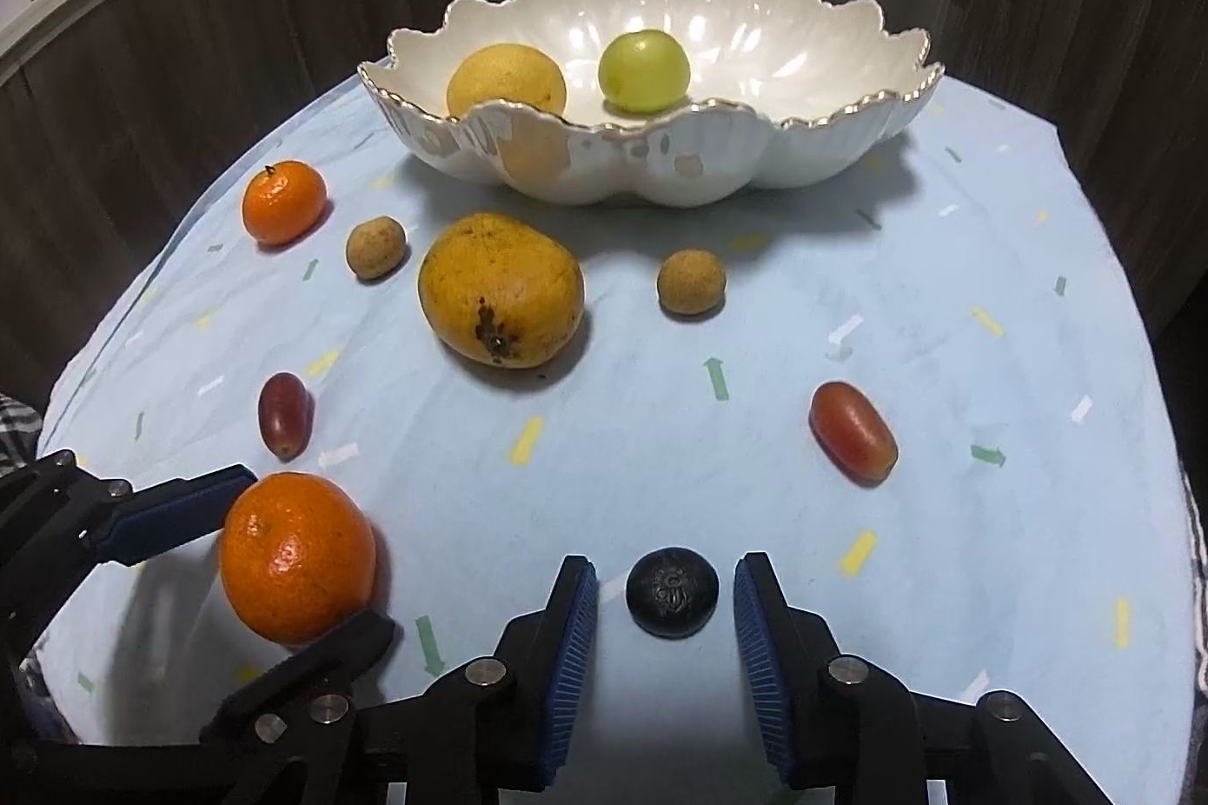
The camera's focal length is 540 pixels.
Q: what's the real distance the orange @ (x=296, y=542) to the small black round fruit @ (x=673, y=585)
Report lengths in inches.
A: 3.5 inches
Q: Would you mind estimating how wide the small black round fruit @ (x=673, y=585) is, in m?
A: 0.021 metres
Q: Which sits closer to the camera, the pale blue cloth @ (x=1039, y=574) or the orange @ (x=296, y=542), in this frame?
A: the orange
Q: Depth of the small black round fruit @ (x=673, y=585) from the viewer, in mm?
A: 118 millimetres
